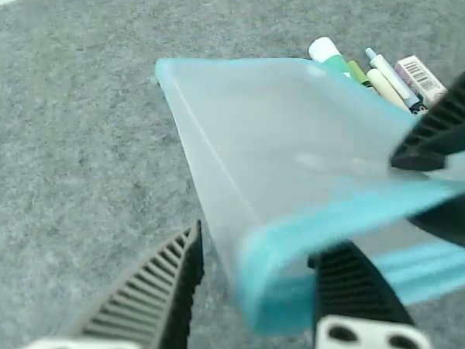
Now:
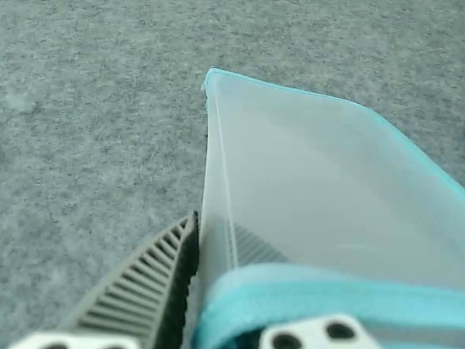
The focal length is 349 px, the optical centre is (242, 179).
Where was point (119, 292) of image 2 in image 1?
on the gripper
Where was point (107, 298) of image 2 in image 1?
on the gripper
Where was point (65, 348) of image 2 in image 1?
on the gripper
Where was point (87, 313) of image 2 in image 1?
on the gripper
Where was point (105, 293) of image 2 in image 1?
on the gripper
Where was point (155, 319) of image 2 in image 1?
on the gripper
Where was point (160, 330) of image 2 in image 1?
on the gripper
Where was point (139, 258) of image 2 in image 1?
on the gripper
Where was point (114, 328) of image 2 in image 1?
on the gripper
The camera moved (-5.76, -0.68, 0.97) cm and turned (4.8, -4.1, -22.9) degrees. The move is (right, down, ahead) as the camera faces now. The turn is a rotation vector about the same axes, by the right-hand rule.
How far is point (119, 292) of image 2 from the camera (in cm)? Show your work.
Match in image 1: it moves with the camera, so can't triangulate
Depth by eye ≈ 8.8 cm
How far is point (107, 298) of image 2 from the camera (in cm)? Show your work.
Match in image 1: it moves with the camera, so can't triangulate
Depth by eye ≈ 8.7 cm
